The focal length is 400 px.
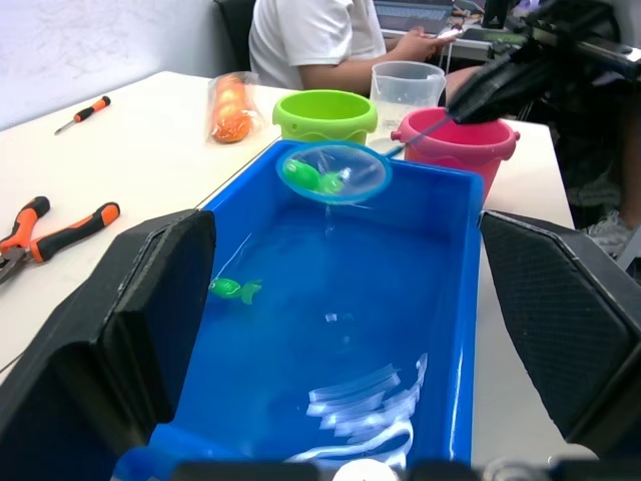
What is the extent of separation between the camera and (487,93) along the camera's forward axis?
261mm

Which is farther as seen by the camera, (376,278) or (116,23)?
(116,23)

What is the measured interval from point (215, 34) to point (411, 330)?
36.16 inches

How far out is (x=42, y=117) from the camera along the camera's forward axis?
2.059 feet

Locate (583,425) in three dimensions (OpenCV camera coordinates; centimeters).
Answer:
(4.4, 3.1, 6.4)

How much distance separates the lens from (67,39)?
648 mm

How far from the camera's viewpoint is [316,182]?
273 millimetres

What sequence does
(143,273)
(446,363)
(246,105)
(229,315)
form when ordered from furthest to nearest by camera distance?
(246,105) > (229,315) > (446,363) > (143,273)

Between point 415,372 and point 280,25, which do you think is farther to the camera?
point 280,25

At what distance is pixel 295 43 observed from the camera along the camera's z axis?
905 mm

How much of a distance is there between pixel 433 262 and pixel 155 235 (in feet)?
0.931

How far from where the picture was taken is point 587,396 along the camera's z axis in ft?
0.203

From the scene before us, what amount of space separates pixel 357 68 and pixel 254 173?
69.5 cm

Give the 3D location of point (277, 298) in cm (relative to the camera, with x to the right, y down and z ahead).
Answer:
(-3.0, 4.4, 28.9)

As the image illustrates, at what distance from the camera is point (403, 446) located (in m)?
0.203

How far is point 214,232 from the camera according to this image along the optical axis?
0.098 meters

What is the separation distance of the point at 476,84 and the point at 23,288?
0.377 meters

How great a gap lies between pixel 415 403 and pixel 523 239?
6.75 inches

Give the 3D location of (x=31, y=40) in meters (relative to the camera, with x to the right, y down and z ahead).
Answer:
(-0.442, -0.303, 0.597)

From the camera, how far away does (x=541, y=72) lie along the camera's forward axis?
0.241 m

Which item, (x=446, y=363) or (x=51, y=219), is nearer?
(x=446, y=363)

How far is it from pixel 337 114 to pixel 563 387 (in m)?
0.432

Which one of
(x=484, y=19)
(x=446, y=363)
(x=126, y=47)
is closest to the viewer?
(x=446, y=363)
